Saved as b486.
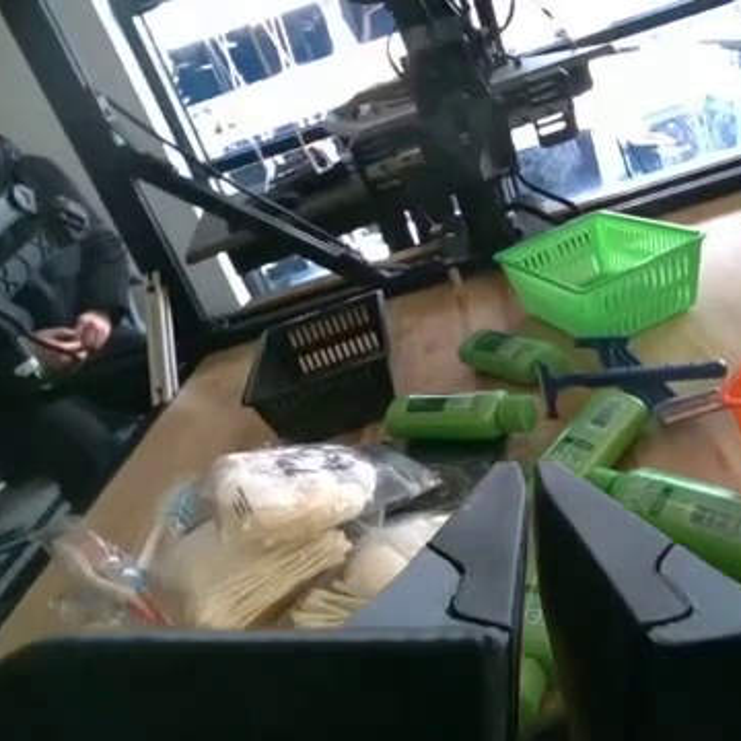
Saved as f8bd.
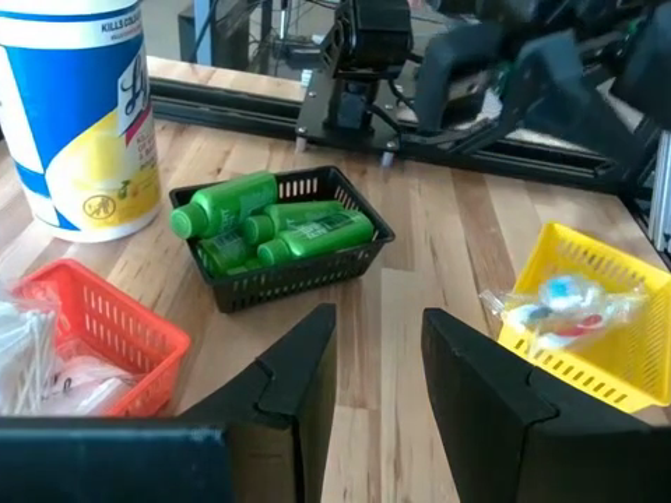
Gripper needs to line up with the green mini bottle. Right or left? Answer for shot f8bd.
Left.
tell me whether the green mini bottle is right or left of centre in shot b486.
Right.
